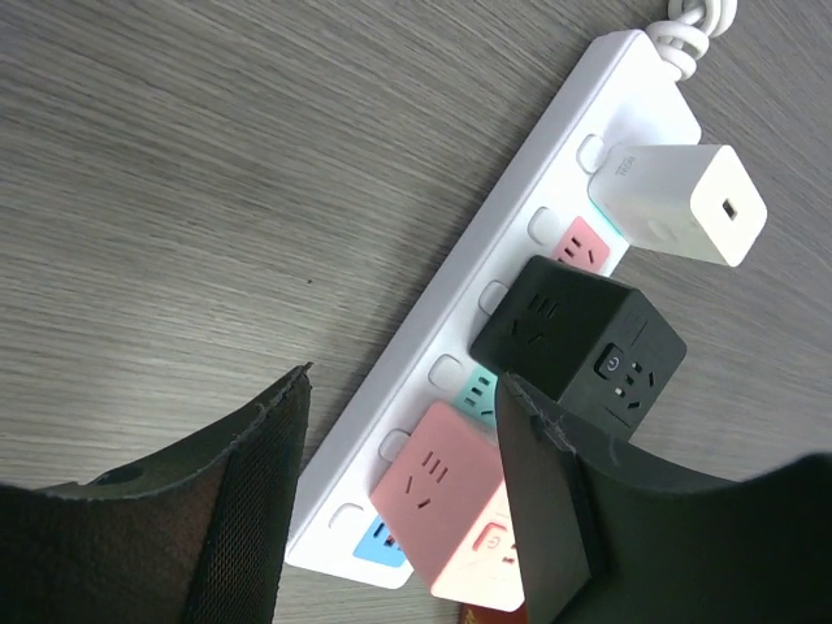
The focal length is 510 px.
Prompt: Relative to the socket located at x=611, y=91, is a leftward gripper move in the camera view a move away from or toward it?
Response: away from

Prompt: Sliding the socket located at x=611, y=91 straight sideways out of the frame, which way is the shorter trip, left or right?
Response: right

